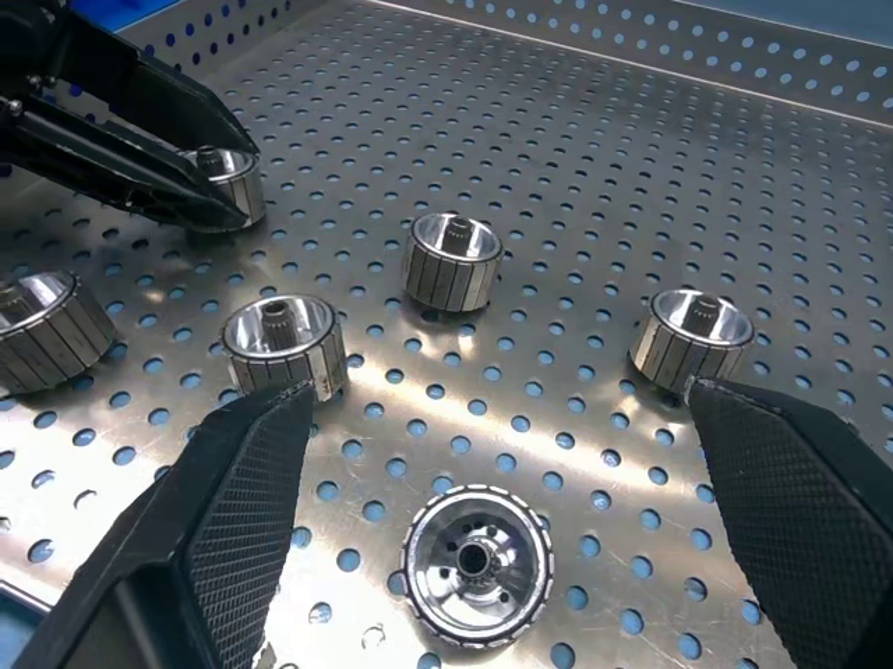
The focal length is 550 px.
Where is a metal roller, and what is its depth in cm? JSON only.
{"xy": [454, 251], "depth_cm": 20.7}
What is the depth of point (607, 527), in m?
0.163
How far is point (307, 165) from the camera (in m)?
0.276
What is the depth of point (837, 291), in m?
0.248
